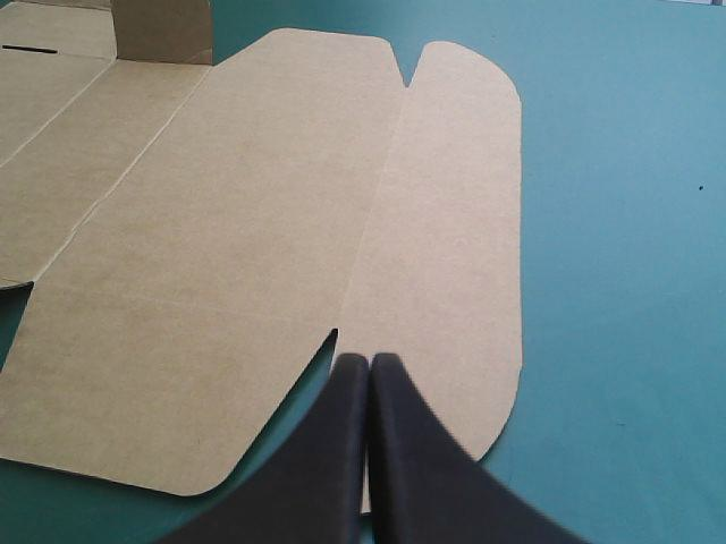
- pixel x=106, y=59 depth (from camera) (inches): 20
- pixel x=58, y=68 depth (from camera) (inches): 20
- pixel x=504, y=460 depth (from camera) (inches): 10
